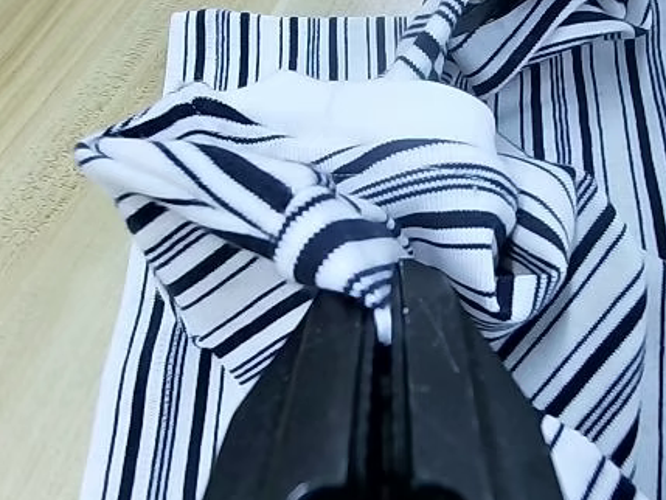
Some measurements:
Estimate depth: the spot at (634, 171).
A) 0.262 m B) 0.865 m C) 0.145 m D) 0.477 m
C
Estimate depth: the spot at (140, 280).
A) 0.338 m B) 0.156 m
B
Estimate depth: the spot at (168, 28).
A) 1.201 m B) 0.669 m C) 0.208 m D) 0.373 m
C
